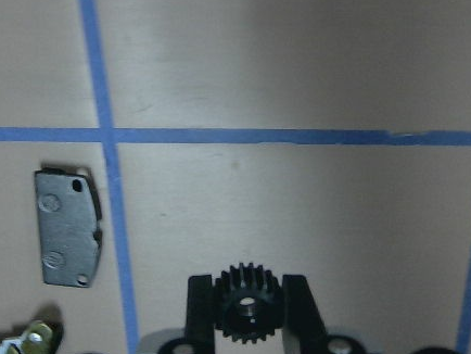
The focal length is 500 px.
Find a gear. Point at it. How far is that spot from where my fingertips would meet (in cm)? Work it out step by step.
Where the fingertips would meet: pixel (247, 306), depth ~ 16.0 cm
Gear: pixel (246, 291), depth ~ 14.9 cm
Forward = object depth - fingertip depth = 14.9 - 16.0 = -1.1 cm
Right of the fingertips ~ -0.1 cm
Down from the fingertips ~ -0.9 cm
Straight-line distance = sqrt(forward**2 + right**2 + down**2) = sqrt((-1.1)**2 + (-0.1)**2 + (-0.9)**2) = 1.4 cm
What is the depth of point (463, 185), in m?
0.322
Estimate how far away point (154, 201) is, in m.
0.343
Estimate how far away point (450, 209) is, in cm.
32.8
